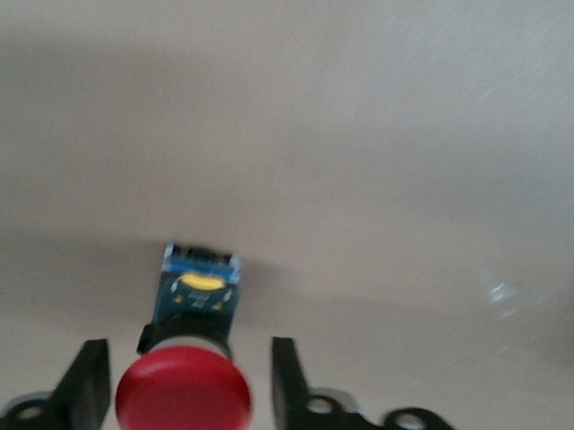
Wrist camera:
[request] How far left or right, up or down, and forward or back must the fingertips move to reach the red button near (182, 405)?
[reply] Left by 1 millimetre; down by 0 millimetres; back by 24 millimetres
